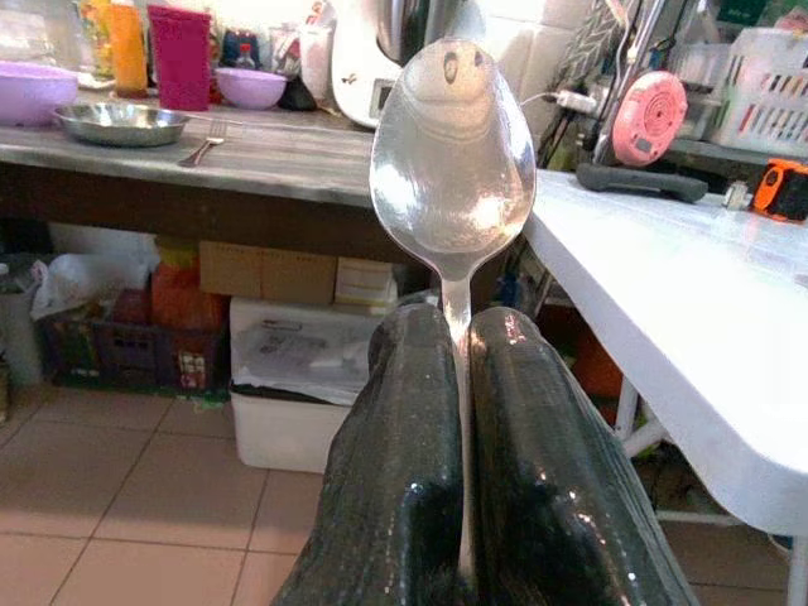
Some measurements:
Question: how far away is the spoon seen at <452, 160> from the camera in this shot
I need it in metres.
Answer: 0.122

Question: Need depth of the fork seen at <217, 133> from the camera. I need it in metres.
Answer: 0.775

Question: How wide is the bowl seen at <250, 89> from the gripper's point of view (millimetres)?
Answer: 68

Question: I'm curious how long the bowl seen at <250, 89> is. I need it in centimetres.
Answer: 11.8

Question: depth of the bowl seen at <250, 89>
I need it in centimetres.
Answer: 98.7

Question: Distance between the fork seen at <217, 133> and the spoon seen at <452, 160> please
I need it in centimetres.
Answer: 74.7

